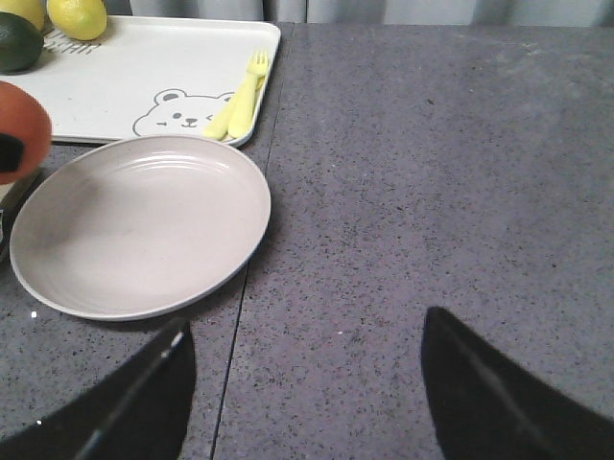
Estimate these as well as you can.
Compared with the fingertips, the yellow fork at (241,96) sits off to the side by seven centimetres to the left.
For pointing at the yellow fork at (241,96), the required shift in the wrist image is up.
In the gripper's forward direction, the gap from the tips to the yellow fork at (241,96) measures forty-three centimetres.
